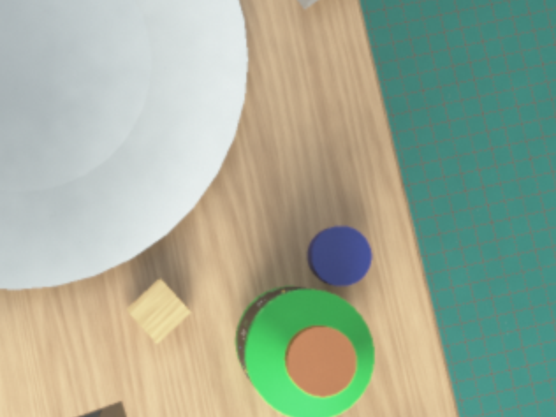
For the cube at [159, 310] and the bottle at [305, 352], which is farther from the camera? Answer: The cube.
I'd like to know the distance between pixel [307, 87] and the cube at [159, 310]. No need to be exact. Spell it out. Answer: One hundred fifty millimetres.
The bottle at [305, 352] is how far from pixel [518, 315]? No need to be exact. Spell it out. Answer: One thousand one hundred seven millimetres.
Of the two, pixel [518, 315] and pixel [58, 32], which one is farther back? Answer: Pixel [518, 315].
